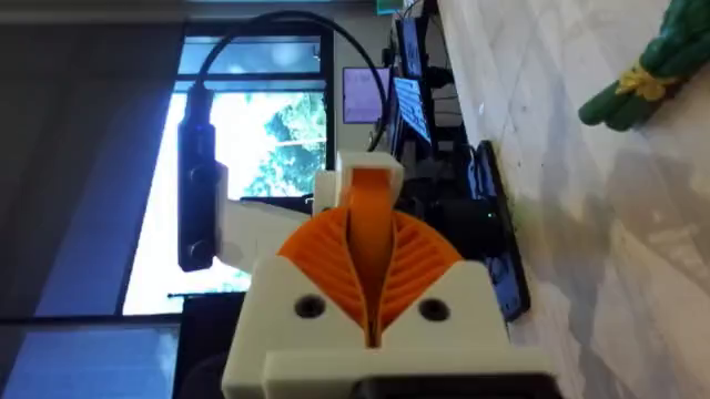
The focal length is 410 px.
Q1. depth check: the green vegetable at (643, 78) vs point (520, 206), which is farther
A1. point (520, 206)

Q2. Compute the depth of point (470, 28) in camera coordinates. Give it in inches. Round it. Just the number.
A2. 21

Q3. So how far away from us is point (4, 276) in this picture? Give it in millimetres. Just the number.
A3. 2222

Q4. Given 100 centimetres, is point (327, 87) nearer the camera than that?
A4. no

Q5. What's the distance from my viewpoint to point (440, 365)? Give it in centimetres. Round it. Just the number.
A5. 9

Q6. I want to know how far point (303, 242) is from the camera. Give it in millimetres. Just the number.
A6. 143

